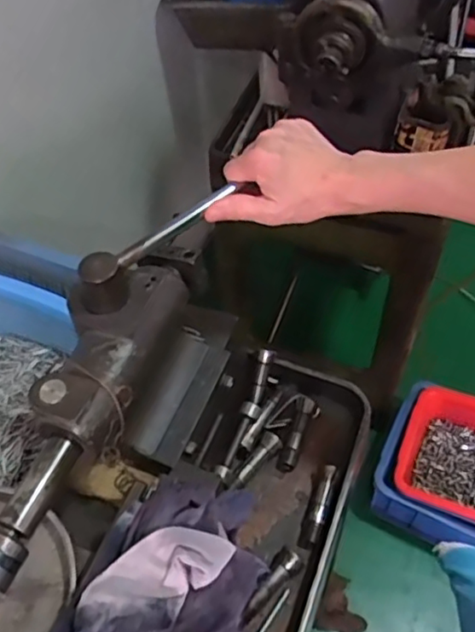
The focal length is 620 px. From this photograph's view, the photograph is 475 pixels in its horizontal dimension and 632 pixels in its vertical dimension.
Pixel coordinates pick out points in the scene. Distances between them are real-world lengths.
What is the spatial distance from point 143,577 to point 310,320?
1.456 metres

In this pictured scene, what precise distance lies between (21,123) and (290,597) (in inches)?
28.58

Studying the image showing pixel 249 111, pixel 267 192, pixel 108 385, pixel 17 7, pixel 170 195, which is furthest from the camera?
pixel 170 195

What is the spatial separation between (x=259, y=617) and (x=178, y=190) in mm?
1046

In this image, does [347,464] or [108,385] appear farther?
[347,464]

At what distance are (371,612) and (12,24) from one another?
1.177 metres

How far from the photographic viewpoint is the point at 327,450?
65.8 cm

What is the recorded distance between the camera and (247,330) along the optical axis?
4.244 feet

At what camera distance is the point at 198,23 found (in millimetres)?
1119

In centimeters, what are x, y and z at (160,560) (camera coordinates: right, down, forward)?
(-4.5, 14.2, 36.7)

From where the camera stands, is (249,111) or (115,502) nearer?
(115,502)

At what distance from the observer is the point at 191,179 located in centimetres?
151.4

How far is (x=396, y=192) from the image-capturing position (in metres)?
0.443

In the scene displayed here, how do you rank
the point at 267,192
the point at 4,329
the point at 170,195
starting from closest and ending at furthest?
the point at 267,192 < the point at 4,329 < the point at 170,195

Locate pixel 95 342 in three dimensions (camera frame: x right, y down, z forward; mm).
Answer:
(-104, 19, 451)

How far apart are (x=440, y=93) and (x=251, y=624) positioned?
0.681 metres

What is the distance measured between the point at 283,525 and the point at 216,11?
86.8 cm

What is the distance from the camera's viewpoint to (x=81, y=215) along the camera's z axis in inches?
41.84

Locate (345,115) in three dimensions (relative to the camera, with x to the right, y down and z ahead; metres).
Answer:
(0.150, -0.278, 0.838)

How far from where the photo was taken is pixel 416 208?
448mm

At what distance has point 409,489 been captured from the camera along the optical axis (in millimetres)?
1181

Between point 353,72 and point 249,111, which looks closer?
point 353,72

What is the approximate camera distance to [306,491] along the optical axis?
64.2 cm
